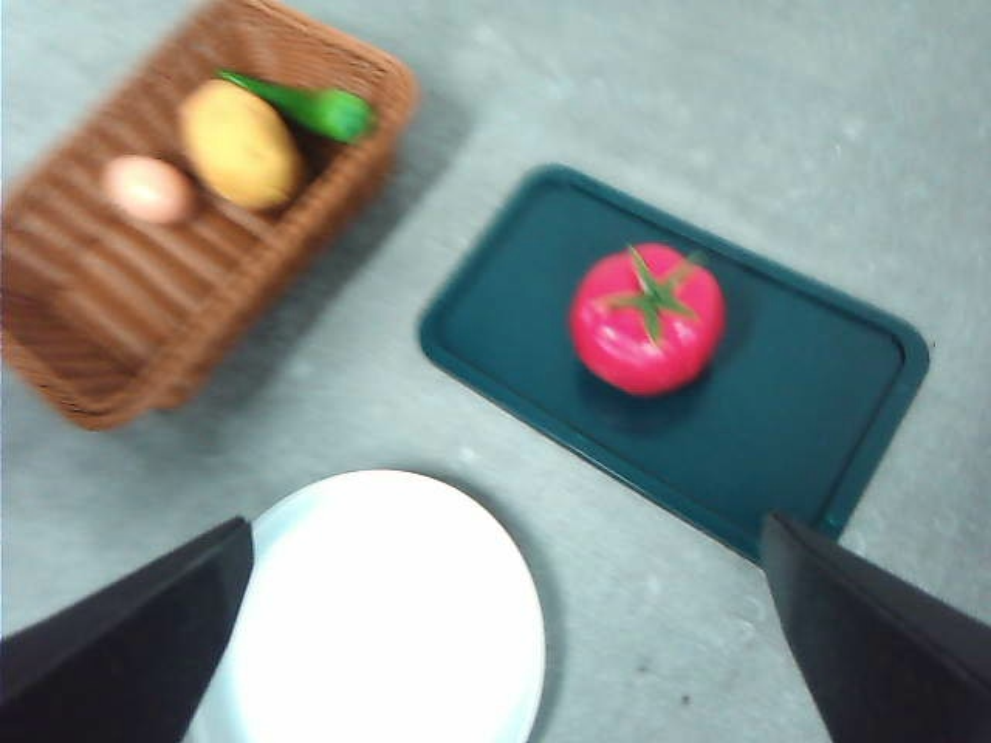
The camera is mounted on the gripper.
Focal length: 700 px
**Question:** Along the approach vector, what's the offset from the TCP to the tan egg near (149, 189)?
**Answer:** approximately 36.5 centimeters

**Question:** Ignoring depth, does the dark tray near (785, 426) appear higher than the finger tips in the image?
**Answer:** yes

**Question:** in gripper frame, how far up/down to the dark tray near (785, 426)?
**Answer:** 9.7 centimeters down

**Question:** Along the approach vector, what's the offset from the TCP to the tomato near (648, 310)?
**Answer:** approximately 23.4 centimeters

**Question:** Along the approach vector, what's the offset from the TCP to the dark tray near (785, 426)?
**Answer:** approximately 24.4 centimeters

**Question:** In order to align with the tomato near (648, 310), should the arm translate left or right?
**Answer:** right

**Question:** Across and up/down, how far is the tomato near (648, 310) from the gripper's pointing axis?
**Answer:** 7.0 centimeters to the right / 2.7 centimeters down

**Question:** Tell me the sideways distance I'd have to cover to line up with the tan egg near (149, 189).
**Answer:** 23.3 centimeters to the left

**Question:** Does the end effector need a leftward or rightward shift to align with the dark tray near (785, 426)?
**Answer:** right

